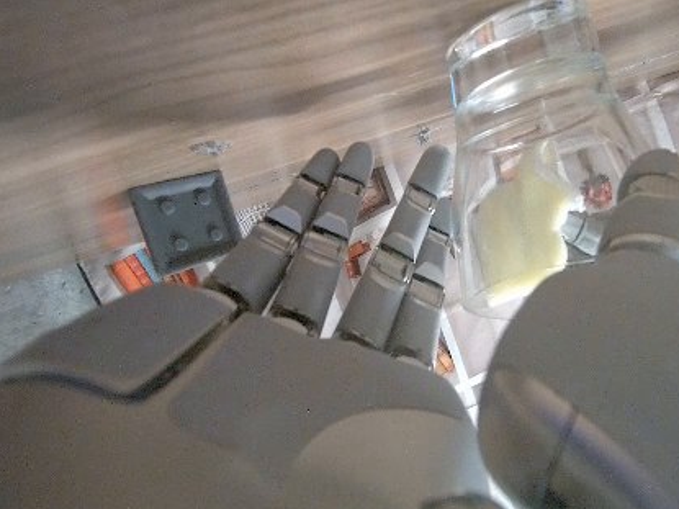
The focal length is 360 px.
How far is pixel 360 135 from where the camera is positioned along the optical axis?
0.965 feet

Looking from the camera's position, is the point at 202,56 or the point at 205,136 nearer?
the point at 202,56

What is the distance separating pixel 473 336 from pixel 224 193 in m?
0.571

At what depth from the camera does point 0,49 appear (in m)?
0.085

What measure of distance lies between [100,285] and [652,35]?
84.2cm

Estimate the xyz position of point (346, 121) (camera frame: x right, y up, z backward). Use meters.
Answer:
(0.006, 0.078, -0.232)

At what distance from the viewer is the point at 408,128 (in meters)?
0.332

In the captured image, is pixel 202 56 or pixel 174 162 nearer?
pixel 202 56

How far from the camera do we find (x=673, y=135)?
593mm

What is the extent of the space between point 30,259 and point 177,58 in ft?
1.437

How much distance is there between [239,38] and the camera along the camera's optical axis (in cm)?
10.2

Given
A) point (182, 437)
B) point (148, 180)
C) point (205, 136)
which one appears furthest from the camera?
point (148, 180)

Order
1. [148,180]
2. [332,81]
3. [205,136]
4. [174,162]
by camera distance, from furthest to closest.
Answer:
[148,180], [174,162], [205,136], [332,81]

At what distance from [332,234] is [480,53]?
78 millimetres

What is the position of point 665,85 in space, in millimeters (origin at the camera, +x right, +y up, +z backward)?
(612, 294, -596)

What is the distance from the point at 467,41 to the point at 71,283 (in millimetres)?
814

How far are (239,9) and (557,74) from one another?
100 millimetres

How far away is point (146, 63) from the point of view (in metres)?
0.103

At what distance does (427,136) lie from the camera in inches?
16.48

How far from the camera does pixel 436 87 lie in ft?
0.691

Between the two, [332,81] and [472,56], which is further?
[332,81]

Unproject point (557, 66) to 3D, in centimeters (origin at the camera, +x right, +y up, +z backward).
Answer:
(7.4, 6.0, -11.4)

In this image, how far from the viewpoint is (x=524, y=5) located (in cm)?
11.5
